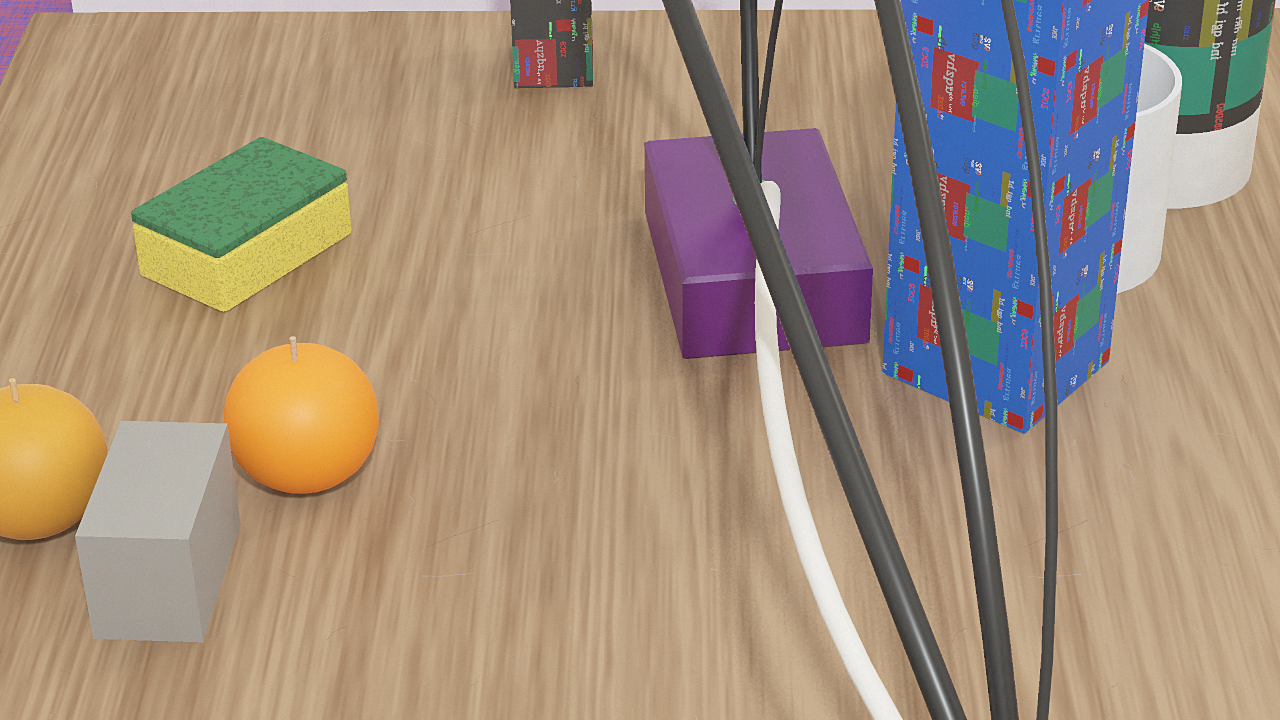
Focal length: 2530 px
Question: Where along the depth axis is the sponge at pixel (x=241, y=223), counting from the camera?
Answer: 44.2 inches.

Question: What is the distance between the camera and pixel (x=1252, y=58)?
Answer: 45.6 inches.

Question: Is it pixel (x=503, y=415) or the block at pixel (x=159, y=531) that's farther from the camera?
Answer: Pixel (x=503, y=415).

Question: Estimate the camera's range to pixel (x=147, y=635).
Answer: 37.1 inches.

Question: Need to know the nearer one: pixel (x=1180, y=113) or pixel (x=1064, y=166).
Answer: Pixel (x=1064, y=166).

